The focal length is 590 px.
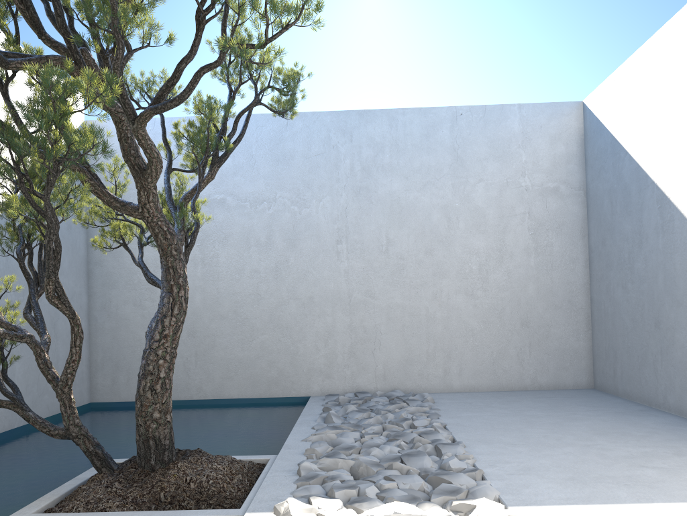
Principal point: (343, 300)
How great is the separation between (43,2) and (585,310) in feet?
16.2

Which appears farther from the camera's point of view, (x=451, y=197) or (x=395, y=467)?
(x=451, y=197)

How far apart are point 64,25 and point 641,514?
2.88m

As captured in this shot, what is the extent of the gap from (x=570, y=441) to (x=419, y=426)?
3.18 ft

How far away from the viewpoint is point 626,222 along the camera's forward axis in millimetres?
4871

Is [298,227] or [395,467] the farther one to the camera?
[298,227]

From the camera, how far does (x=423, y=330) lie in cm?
570

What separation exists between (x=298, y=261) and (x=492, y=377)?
2.17m

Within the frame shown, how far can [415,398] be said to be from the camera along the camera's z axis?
515 centimetres

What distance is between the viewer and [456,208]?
5.71m

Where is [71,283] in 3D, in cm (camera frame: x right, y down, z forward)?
(-250, -16, 545)

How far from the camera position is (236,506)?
101 inches

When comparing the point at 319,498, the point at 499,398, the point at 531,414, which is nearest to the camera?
the point at 319,498

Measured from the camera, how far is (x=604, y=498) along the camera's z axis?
7.99 feet

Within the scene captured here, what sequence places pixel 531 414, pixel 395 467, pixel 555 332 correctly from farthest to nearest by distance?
pixel 555 332 > pixel 531 414 > pixel 395 467

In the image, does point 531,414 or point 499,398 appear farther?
point 499,398

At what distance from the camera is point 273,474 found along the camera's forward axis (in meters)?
2.97

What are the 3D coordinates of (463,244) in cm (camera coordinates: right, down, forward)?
(115, -55, 570)

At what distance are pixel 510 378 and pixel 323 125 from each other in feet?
9.92

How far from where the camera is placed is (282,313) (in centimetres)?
573

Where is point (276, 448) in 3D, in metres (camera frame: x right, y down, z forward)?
(-0.42, 0.93, 3.75)

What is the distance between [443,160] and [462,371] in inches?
80.2

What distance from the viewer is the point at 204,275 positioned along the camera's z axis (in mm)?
5760
